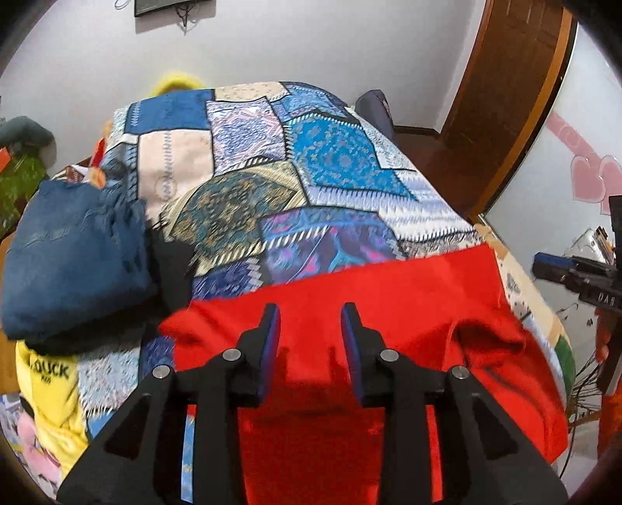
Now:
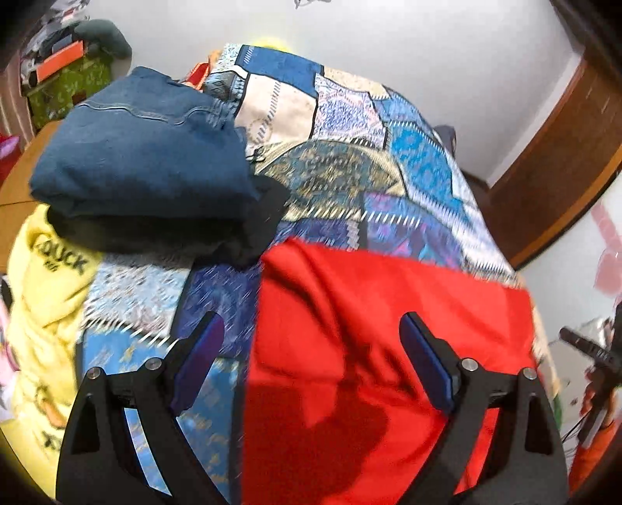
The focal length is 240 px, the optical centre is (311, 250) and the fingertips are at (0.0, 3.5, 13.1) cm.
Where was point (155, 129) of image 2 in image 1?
[65, 247]
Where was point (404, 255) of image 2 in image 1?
[310, 273]
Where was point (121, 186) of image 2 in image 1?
[56, 314]
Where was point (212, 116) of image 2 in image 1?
[100, 216]
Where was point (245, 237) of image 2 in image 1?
[167, 307]
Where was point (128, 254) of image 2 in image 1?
[94, 349]
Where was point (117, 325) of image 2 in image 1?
[103, 410]
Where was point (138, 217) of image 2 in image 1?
[83, 324]
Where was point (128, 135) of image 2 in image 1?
[47, 265]
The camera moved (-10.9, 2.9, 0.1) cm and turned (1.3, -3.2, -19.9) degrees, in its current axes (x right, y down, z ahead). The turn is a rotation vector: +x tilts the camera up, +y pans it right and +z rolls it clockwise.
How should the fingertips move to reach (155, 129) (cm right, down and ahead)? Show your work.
Match in image 1: (65, 247)
Lens distortion: too large to triangulate
Depth by eye ≈ 17.2 cm
Right of the camera ≈ -15.1 cm
Down from the camera ≈ -11.7 cm
Offset = (right, down, depth) - fingertips = (-15.1, -11.7, 17.2) - (0.0, 3.5, 13.1) = (-15.1, -15.2, 4.1) cm
If I closed now, would that point be between the fingertips? no
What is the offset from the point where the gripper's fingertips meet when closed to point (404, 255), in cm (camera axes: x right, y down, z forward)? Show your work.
Match in image 1: (310, 273)
Lens distortion: small
Corrected for the turn = (310, 273) rotated by (-1.3, 3.2, 19.9) degrees = (314, 279)
Parallax in x = 314 - 404 = -90 px
Pixels from centre = 314 - 311 = 3 px
Depth = (focal length × move right - pixels from centre × move ahead) / parallax = (240 × (-10.9) - 3 × 0.1) / (-90) = (-2616 - 0.3) / (-90) = -2616.3 / (-90) = 29.1 cm
Right of the camera ≈ 11.8 cm
Down from the camera ≈ 0.5 cm
Offset = (right, down, depth) - fingertips = (11.8, 0.5, 29.1) - (0.0, 3.5, 13.1) = (11.8, -3.0, 16.0) cm
If I closed now, would that point be between the fingertips? no
